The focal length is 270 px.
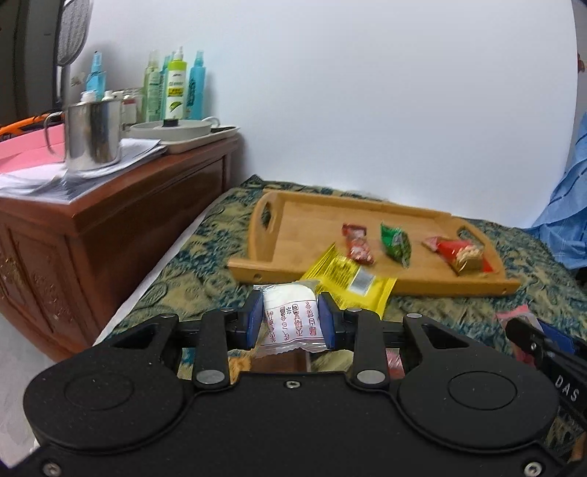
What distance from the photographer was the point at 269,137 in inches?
26.04

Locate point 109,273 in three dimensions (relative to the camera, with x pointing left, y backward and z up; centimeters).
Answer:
(21.1, -26.3, -4.9)

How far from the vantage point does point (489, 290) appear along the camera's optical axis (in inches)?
10.84

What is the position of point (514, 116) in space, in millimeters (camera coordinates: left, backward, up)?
(-610, -514, 317)

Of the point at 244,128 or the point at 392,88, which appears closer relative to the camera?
the point at 392,88

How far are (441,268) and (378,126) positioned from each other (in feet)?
1.360

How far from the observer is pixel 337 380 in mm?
60

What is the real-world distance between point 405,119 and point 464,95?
0.602 feet

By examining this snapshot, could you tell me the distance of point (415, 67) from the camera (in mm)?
528

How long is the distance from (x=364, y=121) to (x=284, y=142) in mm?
206

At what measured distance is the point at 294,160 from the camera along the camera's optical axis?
0.677 m

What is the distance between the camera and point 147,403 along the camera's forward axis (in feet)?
0.149

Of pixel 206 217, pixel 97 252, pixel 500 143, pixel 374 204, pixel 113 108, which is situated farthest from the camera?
pixel 500 143

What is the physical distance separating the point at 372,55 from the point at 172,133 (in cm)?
48.4

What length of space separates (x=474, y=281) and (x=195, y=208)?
0.458m

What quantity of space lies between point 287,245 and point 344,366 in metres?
0.195

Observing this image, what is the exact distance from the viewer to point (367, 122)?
61.0cm

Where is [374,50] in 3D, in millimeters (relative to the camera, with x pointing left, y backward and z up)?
(-195, -529, 431)

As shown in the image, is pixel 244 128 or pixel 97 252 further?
pixel 244 128

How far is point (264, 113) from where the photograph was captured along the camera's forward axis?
63.7 cm

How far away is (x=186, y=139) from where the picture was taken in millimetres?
424

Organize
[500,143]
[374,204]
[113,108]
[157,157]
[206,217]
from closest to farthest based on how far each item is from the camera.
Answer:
[113,108] → [157,157] → [206,217] → [374,204] → [500,143]

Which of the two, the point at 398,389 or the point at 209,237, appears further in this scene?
the point at 209,237
